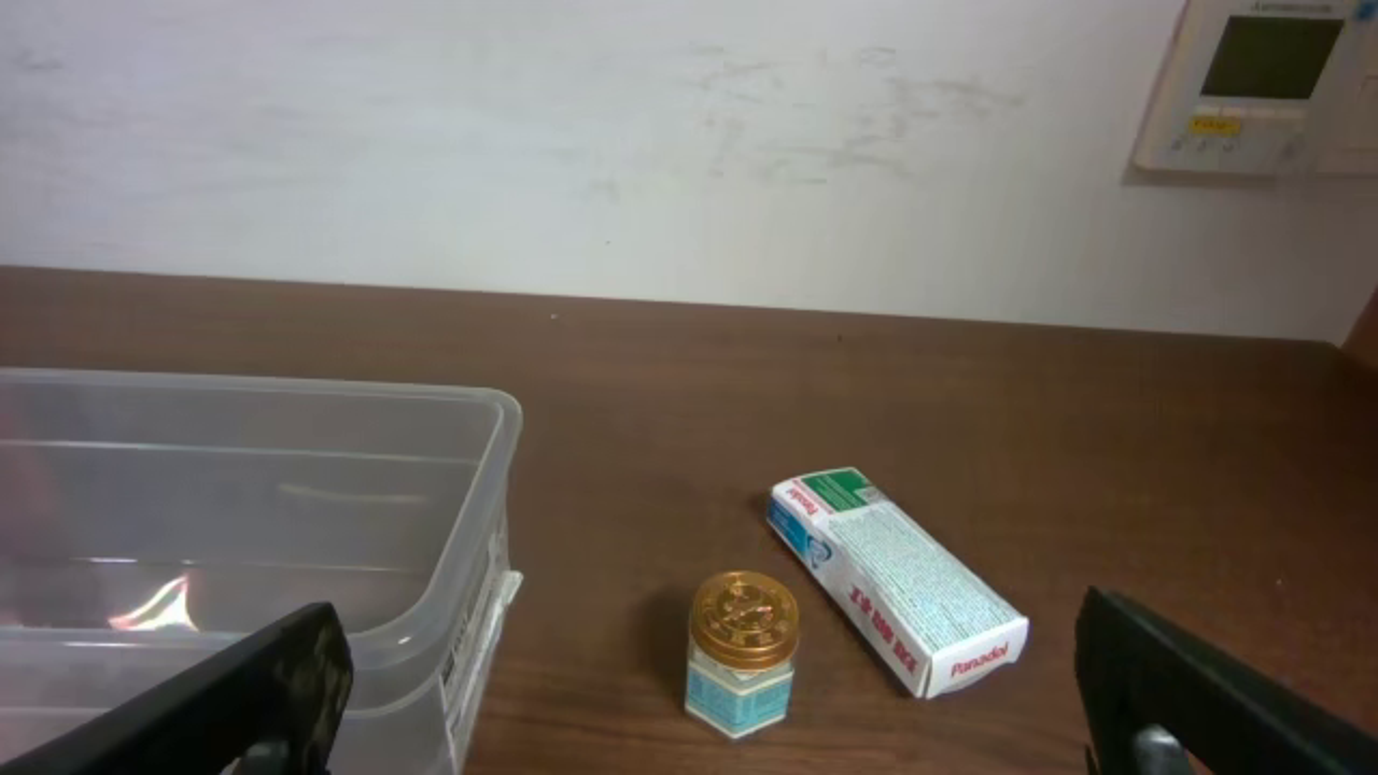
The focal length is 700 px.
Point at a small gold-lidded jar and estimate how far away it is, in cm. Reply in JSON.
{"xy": [743, 616], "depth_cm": 25.0}
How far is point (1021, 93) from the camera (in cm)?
52.7
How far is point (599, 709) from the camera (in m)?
0.273
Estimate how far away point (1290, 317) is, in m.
0.609
